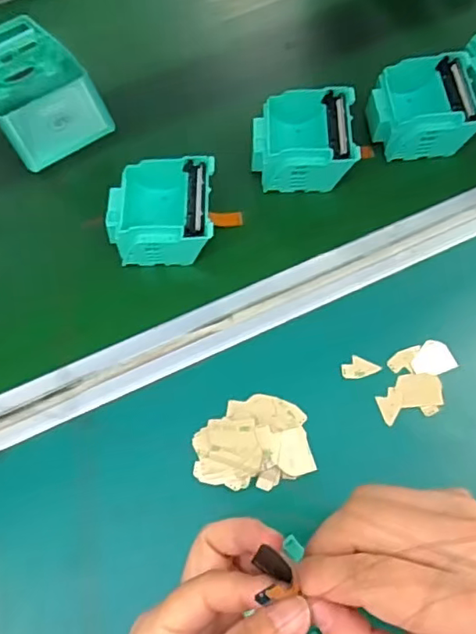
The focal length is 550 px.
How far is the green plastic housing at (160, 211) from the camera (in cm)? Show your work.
Endpoints: (163, 158), (163, 266)
Real size ≈ 8.1 cm
Size in the image = 266 − 158 = 108 px
Depth = focal length × real size / size in the image = 550 × 8.1 / 108 = 41.2 cm
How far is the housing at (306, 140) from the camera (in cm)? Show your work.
Endpoints: (252, 147), (360, 147)
Real size ≈ 8.6 cm
Size in the image = 360 − 252 = 108 px
Depth = focal length × real size / size in the image = 550 × 8.6 / 108 = 43.8 cm
